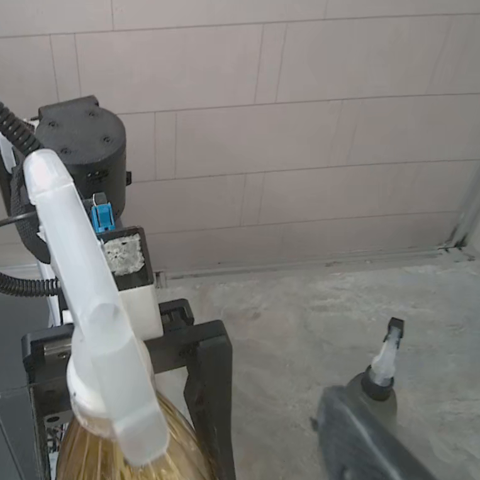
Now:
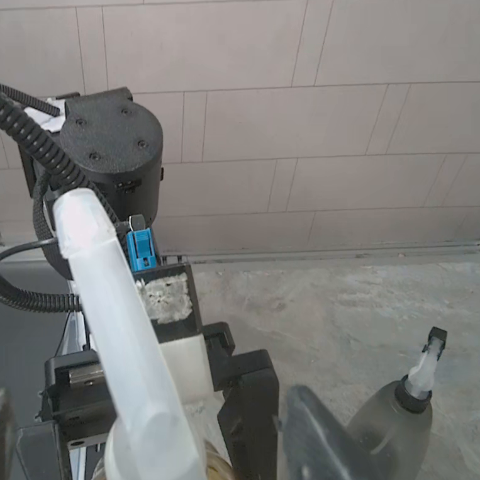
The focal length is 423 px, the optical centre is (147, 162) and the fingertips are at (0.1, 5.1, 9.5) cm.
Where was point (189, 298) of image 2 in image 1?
[141, 254]
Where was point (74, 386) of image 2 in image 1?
[49, 359]
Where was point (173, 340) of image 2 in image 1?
[128, 288]
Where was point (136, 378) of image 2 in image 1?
[89, 278]
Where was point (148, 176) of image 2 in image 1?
[114, 167]
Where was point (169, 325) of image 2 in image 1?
[125, 276]
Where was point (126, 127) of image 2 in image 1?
[93, 127]
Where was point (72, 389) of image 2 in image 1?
[47, 363]
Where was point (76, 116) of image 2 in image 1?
[49, 119]
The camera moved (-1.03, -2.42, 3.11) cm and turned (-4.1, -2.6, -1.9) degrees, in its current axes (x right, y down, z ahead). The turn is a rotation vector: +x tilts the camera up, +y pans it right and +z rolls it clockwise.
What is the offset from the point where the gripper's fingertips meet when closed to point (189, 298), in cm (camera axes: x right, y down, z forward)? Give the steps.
In image 1: (141, 254)
Lens distortion: small
Without the rotation = (141, 254) rotated by (4.1, 2.6, 1.9) degrees = (158, 223)
Shift in y = 223 - 298 = -75 px
Pixels from centre = 223 - 162 = 61 px
Depth = (focal length · move down - pixels from centre · move ahead) / shift = (423 · (-2.42) - 61 · 3.11) / (-75) = (-1023.66 - 189.71) / (-75) = -1213.37 / (-75) = 16.2 cm
Right of the camera ≈ 1.6 cm
Down from the camera ≈ 4.8 cm
From the fingertips = (right, down, depth) - fingertips = (1.6, 4.8, 16.2) - (0.1, 5.1, 9.5) = (1.5, -0.3, 6.7) cm
Between the fingers? no
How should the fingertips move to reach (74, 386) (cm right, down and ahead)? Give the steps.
In image 1: (49, 359)
Lens distortion: small
Without the rotation = (49, 359) rotated by (4.1, 2.6, 1.9) degrees = (66, 319)
Shift in y = 319 - 386 = -67 px
Pixels from centre = 319 - 162 = 157 px
Depth = (focal length · move down - pixels from centre · move ahead) / shift = (423 · (-2.42) - 157 · 3.11) / (-67) = (-1023.66 - 488.27) / (-67) = -1511.93 / (-67) = 22.6 cm
Right of the camera ≈ -3.9 cm
Down from the camera ≈ 11.1 cm
From the fingertips = (right, down, depth) - fingertips = (-3.9, 11.1, 22.6) - (0.1, 5.1, 9.5) = (-4.0, 6.0, 13.1) cm
Between the fingers? no
